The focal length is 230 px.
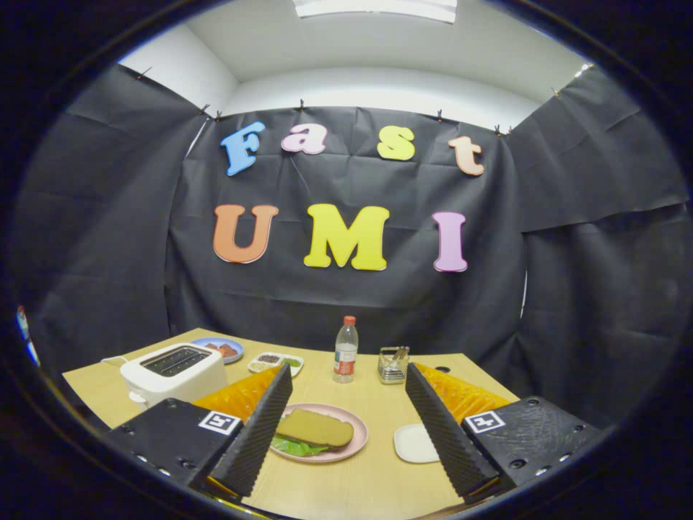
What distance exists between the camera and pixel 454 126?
3.191 ft

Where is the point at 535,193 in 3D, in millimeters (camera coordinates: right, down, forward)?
(859, -359, 752)

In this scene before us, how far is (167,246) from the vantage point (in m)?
0.907

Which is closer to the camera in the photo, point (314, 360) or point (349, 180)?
point (314, 360)

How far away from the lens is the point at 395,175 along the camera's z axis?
98.3 cm

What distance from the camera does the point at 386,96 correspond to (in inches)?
39.33

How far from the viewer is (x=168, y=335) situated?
879mm

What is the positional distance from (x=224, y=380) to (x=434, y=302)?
867mm

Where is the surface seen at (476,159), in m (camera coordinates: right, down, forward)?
(0.656, -0.599, 0.943)

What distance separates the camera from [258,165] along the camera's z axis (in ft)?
3.240

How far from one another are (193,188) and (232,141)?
358 mm

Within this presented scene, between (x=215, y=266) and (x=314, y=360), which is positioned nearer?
(x=314, y=360)

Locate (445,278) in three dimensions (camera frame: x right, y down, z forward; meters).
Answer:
(0.431, 0.090, 0.947)

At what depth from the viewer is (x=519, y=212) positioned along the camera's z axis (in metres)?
0.868

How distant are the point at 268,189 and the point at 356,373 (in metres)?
0.932

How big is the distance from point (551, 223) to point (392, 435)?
40.38 inches

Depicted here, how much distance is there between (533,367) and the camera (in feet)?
2.126

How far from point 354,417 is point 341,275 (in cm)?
67.4

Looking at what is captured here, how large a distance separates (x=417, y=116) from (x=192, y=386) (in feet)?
4.873

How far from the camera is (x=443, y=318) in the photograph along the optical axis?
949 millimetres
